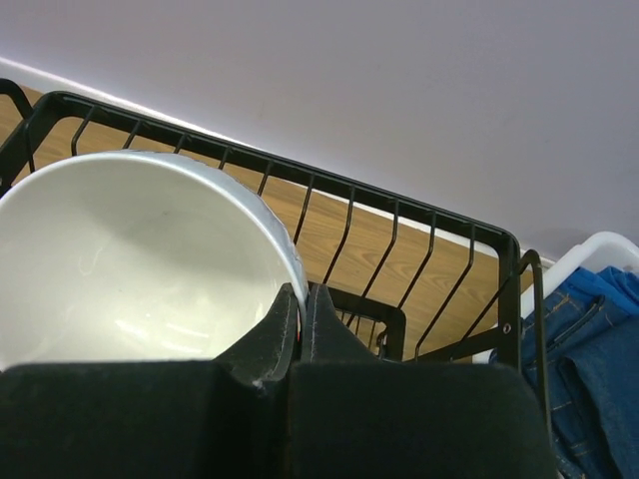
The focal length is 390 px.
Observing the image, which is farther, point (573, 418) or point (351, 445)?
point (573, 418)

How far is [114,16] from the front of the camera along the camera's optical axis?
398 millimetres

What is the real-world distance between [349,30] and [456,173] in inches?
7.94

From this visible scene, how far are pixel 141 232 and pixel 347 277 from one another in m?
0.320

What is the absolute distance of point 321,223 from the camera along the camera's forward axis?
0.484 m

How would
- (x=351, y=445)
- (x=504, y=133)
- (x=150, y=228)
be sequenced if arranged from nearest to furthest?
(x=351, y=445) < (x=150, y=228) < (x=504, y=133)

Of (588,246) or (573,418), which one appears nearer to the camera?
(573,418)

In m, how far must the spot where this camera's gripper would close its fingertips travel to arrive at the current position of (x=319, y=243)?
0.323

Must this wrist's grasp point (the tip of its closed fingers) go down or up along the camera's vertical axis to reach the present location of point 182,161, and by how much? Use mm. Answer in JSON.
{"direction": "up", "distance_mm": 46}

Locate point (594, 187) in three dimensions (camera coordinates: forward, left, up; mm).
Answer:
(415, -291, 58)

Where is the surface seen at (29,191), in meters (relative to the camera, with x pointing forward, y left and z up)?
(0.126, 0.095, 0.016)

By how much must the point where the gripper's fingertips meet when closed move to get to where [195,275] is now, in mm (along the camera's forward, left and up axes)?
(23, 50, 5)

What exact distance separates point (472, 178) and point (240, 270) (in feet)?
1.193

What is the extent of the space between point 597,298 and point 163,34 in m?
0.527

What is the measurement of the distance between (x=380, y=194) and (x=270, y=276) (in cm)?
8.7

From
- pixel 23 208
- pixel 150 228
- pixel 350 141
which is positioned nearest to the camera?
pixel 23 208

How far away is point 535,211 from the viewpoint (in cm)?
46.9

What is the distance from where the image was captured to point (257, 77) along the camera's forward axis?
0.415 m

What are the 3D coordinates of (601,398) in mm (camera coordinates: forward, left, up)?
(324, -234, -132)

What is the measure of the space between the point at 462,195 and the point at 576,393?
241mm

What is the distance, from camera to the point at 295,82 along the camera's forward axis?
40.7cm

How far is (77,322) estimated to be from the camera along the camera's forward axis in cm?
15.8

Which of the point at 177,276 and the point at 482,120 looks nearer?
the point at 177,276

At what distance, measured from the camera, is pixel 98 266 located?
6.30 inches

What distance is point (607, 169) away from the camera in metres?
0.391

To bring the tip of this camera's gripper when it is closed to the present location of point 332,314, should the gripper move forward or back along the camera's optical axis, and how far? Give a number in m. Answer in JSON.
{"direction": "back", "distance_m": 0.039}

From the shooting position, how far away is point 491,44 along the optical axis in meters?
0.320
